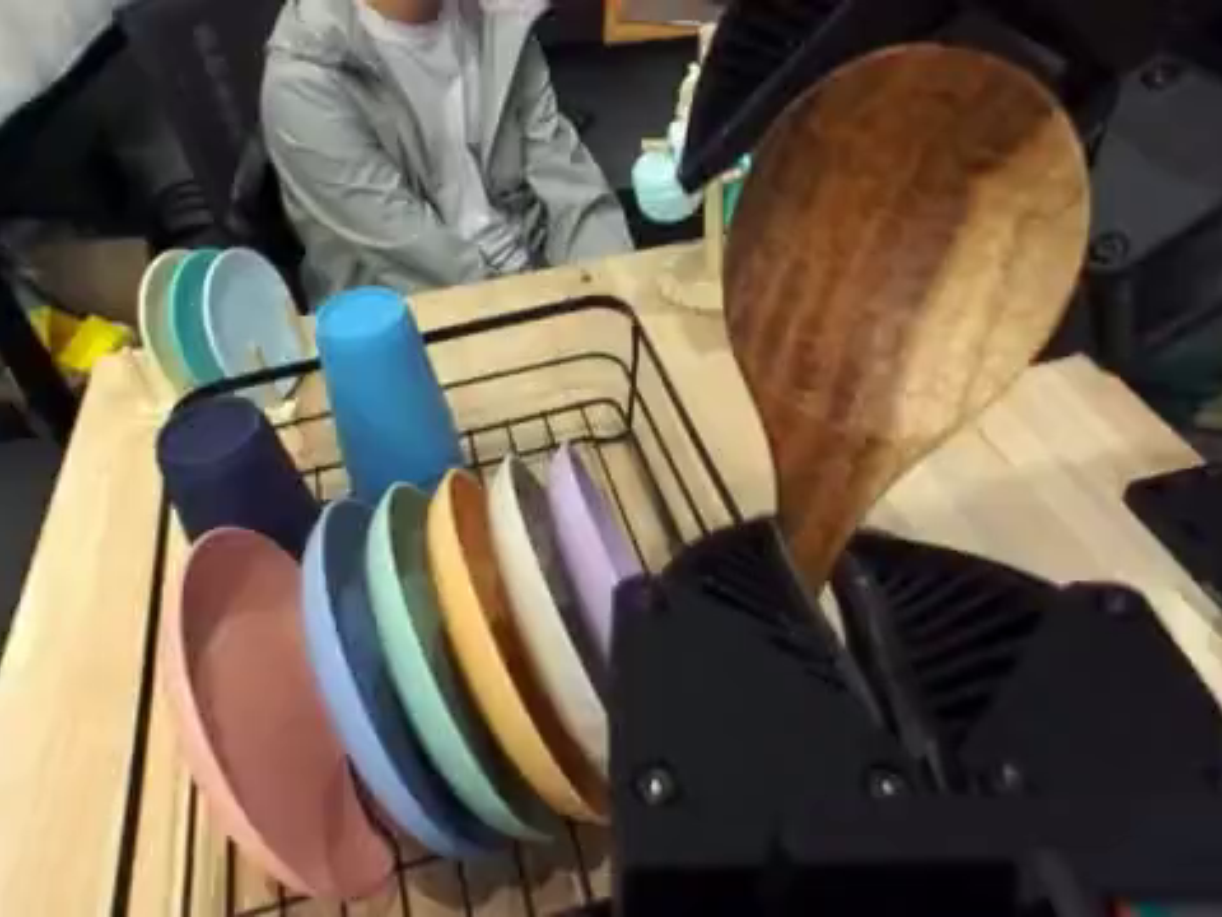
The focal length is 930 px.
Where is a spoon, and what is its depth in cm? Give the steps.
Location: (894, 255)
Endpoints: (752, 175), (992, 399)
Size in pixels = √((992 - 752)² + (399 - 175)²) = 328 px
Physical size ≈ 6.3 cm
Distance = focal length · physical size / size in pixels = 930 · 6.3 / 328 = 17.9 cm
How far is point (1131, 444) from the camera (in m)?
0.61
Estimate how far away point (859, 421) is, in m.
0.18
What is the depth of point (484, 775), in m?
0.36
